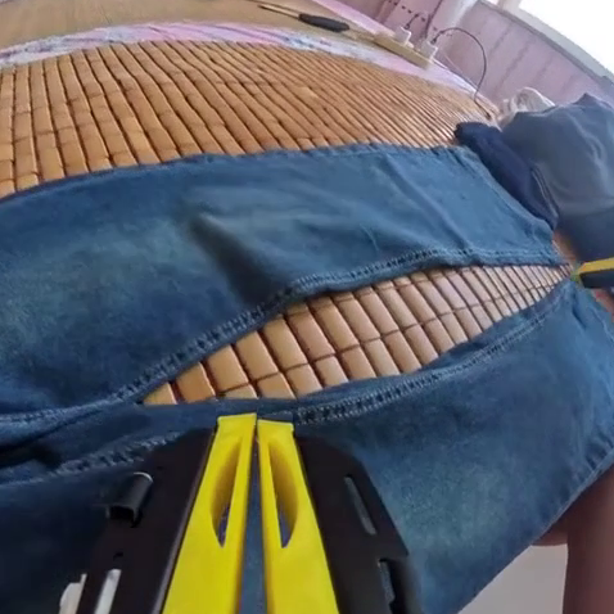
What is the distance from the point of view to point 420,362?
32.2cm

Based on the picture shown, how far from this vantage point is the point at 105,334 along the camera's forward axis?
0.23m

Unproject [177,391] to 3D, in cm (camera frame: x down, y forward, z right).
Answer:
(5.5, 23.1, -8.8)

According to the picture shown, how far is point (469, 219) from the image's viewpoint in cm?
52.0

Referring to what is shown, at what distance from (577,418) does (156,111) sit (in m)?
0.64

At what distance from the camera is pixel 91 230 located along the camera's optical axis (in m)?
0.28

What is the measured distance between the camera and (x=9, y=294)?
8.46 inches

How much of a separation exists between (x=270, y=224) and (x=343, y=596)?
12.94 inches

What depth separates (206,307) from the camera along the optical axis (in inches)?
10.66

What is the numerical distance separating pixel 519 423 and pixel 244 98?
0.56 meters

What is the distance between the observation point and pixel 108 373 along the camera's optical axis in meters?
0.21

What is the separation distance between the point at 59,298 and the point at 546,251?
71.1 cm

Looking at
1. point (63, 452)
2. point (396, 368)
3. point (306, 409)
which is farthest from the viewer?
point (396, 368)

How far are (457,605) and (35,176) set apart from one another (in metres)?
0.56

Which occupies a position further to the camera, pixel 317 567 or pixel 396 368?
pixel 396 368

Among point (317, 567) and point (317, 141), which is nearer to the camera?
point (317, 567)

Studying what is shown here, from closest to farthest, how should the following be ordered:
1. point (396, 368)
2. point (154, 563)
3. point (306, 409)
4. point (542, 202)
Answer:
point (154, 563) → point (306, 409) → point (396, 368) → point (542, 202)

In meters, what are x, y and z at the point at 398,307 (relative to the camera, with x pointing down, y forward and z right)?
(-0.002, 0.353, 0.089)

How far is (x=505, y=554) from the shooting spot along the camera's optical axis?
229 millimetres

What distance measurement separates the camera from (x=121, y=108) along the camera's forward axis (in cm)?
43.0

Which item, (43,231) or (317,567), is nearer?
(317,567)

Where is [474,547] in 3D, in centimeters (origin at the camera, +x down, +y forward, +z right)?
(17.3, 22.1, 13.8)

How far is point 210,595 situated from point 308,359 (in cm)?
23.2
